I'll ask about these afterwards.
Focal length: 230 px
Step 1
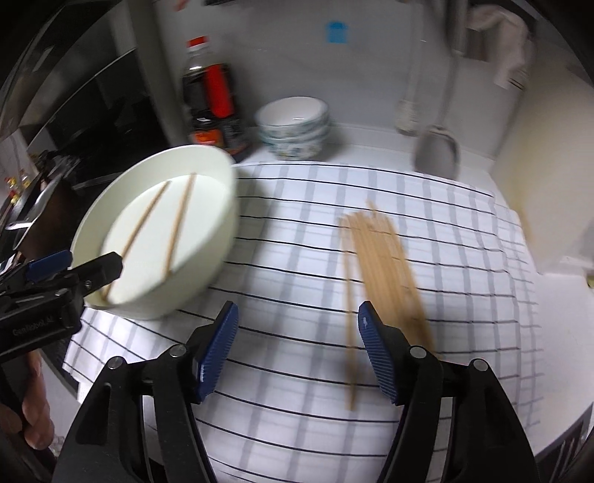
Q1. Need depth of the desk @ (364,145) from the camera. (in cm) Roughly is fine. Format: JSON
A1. {"value_cm": 42}

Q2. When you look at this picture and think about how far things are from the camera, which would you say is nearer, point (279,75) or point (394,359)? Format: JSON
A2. {"value": "point (394,359)"}

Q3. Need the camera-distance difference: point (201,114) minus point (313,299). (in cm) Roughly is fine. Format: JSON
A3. {"value_cm": 6}

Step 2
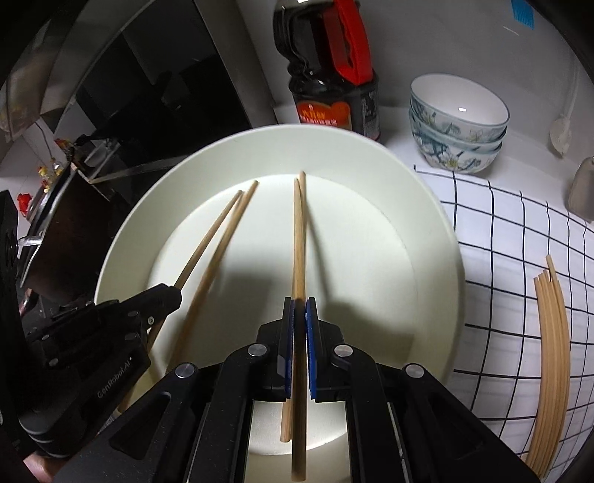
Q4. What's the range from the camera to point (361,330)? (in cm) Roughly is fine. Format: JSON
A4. {"value_cm": 15}

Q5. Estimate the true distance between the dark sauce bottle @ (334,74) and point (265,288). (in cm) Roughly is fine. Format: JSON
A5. {"value_cm": 21}

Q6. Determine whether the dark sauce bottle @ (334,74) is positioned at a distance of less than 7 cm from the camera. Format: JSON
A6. {"value": false}

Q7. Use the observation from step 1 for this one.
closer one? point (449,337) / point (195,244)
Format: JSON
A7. {"value": "point (449,337)"}

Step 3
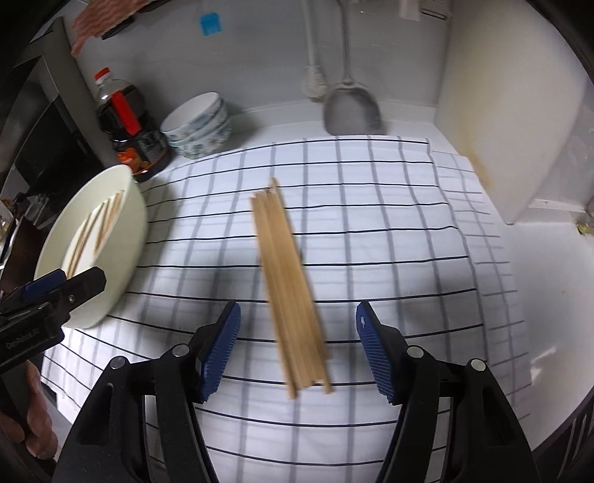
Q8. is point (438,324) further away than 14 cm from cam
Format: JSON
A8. {"value": true}

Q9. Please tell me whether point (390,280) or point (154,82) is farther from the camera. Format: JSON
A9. {"value": "point (154,82)"}

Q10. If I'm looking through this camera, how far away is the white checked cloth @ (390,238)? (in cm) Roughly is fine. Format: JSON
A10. {"value_cm": 23}

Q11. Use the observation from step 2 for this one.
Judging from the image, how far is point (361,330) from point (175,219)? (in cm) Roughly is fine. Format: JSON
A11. {"value_cm": 22}

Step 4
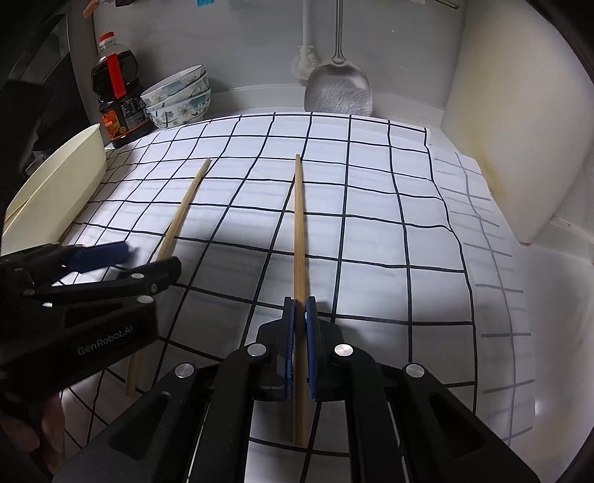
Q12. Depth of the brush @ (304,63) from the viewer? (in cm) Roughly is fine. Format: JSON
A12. {"value_cm": 27}

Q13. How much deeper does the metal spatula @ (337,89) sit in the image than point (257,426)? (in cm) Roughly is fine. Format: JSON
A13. {"value_cm": 15}

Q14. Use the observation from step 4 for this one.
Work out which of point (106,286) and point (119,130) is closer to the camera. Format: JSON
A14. {"value": "point (106,286)"}

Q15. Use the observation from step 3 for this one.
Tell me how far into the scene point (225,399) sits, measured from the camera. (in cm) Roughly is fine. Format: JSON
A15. {"value_cm": 17}

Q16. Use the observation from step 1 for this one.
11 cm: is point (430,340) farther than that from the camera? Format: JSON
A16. {"value": true}

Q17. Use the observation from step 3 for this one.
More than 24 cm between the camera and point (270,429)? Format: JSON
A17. {"value": false}

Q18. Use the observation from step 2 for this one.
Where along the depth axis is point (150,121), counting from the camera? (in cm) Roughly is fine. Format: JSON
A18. {"value_cm": 30}

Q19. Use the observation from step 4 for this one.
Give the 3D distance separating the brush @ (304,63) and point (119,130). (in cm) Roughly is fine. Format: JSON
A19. {"value_cm": 35}

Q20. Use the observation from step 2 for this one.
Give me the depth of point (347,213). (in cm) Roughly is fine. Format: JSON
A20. {"value_cm": 19}

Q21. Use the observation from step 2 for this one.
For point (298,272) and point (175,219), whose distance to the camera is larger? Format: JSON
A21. {"value": "point (175,219)"}

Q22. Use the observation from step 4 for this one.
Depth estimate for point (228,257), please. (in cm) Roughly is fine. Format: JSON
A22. {"value_cm": 15}

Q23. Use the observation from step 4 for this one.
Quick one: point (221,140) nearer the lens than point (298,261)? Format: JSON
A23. {"value": false}

